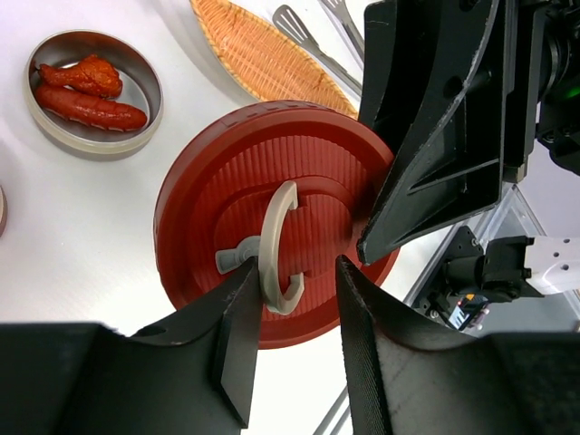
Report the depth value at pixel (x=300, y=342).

About 7 in from the camera.

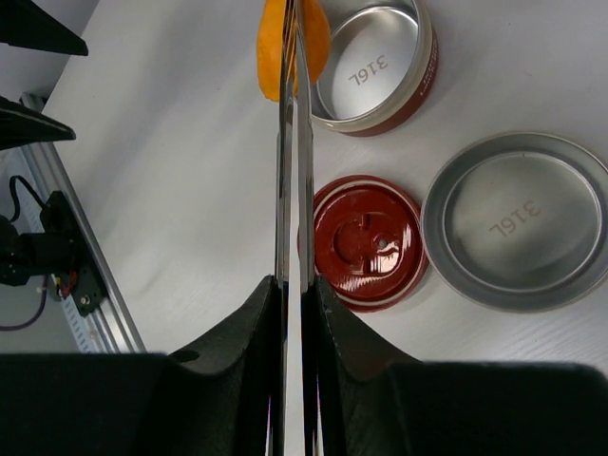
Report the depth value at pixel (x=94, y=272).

About 21 in from the camera.

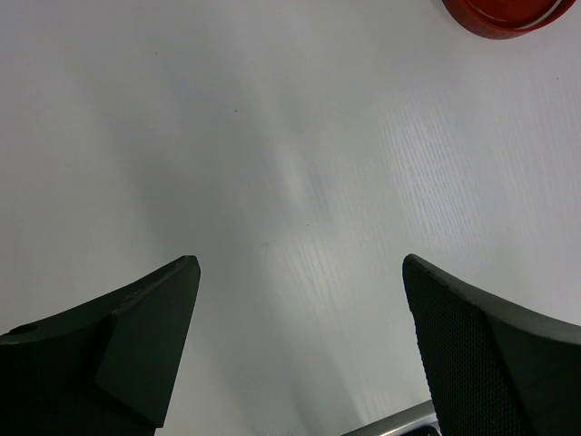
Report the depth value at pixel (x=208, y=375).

About 12 in from the camera.

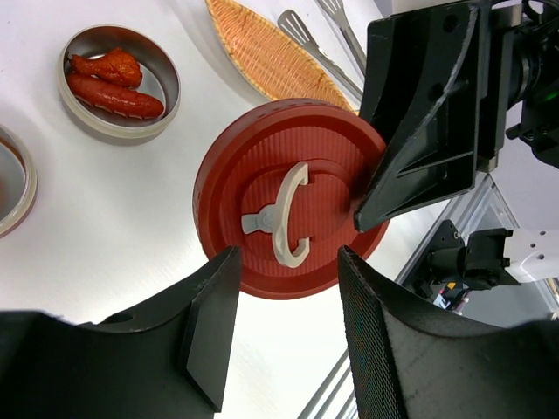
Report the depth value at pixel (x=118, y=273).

About 14 in from the camera.

